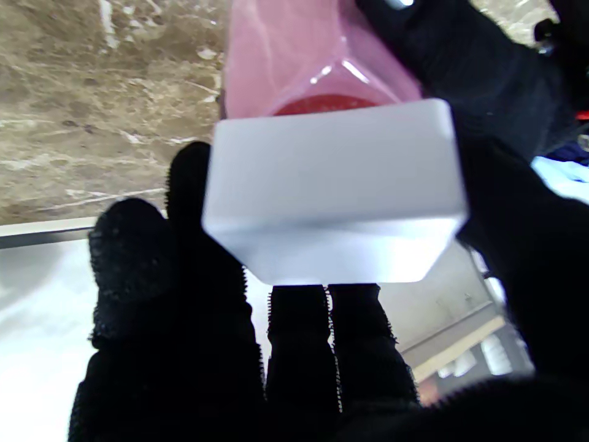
- Order the spot at pixel x=24, y=205 and the spot at pixel x=59, y=284 by distance to the camera: which is closest?
- Should be the spot at pixel x=24, y=205.
- Depth of the spot at pixel x=114, y=150 from the viewer? Round it.
- 36 centimeters.
- I'd like the distance from the camera to the spot at pixel x=61, y=253. Round it.
- Roughly 54 centimeters.
- Measured from the camera, is the spot at pixel x=437, y=321 farther than the spot at pixel x=219, y=22? Return a boolean.
- True
- How far does the spot at pixel x=188, y=126 lie from the point of view of this shot? Round it.
- The camera is 36 centimeters from the spot at pixel x=188, y=126.
